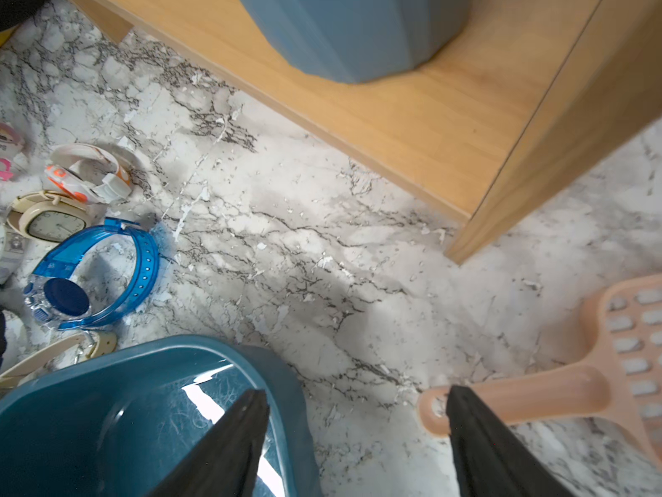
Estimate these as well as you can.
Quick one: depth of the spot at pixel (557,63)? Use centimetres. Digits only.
11.5

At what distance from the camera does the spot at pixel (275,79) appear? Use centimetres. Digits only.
14.0

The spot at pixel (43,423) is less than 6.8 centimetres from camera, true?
no

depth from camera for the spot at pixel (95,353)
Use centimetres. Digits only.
20.4

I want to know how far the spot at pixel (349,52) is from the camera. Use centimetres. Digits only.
10.5

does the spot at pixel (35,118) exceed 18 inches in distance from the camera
no

